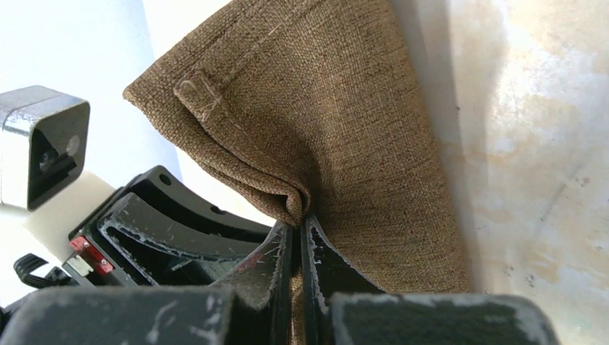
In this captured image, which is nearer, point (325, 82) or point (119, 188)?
point (325, 82)

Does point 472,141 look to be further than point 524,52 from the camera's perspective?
Yes

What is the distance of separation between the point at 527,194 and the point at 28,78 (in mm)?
613

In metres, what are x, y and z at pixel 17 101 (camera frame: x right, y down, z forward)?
(-0.114, -0.028, 0.139)

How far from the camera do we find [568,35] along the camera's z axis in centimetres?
8.7

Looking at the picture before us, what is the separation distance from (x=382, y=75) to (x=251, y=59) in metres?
0.043

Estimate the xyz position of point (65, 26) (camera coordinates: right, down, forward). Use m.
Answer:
(-0.338, -0.207, 0.494)

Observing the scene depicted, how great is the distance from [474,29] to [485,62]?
1.1 cm

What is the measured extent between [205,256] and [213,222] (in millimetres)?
29

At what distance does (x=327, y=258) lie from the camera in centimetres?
9.3

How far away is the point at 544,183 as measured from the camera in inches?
4.02

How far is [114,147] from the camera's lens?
0.578 meters

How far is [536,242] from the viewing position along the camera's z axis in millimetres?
109

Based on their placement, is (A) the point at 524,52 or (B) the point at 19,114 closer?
(A) the point at 524,52

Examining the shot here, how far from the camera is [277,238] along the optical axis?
110 millimetres

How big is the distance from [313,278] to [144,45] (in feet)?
1.904

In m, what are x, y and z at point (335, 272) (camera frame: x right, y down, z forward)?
(0.008, 0.024, 0.084)

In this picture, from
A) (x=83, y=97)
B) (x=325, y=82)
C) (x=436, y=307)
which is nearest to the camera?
(x=436, y=307)

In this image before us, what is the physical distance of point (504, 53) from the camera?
0.102 meters

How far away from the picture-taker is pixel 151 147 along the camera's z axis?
60.9 cm

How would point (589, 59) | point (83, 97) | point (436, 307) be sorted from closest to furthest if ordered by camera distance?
1. point (436, 307)
2. point (589, 59)
3. point (83, 97)

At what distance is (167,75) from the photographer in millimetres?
110
